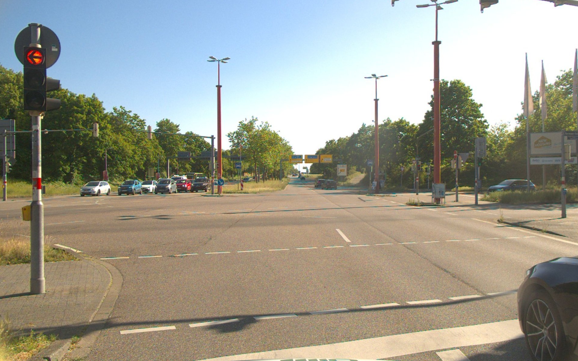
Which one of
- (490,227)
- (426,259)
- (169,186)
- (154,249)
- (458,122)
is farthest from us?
(458,122)

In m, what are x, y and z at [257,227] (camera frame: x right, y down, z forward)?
(-1.00, 1.43, 15.44)

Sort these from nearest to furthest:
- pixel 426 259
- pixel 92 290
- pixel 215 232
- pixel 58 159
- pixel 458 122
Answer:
pixel 92 290 < pixel 426 259 < pixel 215 232 < pixel 58 159 < pixel 458 122

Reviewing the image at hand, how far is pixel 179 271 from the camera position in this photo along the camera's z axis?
8.50 meters

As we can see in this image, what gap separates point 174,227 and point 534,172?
63779 millimetres

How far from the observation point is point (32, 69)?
636 cm

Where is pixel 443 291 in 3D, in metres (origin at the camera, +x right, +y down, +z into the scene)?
(2.22, 1.51, 7.00)

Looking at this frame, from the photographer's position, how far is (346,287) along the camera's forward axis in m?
7.16

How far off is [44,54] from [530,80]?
36.0 m

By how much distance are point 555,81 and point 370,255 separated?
37.0 m

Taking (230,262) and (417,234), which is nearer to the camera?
(230,262)

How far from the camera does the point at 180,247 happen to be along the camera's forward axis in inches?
440

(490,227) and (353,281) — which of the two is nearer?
(353,281)

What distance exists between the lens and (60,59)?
6738 millimetres

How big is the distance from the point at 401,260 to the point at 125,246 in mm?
6218

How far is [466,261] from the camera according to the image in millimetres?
9493

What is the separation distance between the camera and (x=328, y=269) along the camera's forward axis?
854 centimetres

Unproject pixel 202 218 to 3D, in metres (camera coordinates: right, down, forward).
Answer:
(-3.29, 1.39, 18.64)

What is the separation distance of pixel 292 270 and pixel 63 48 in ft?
15.8

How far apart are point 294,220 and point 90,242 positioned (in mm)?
7989

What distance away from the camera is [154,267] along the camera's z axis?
8745 mm

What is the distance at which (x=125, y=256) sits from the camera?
33.0ft

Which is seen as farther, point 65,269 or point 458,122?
point 458,122
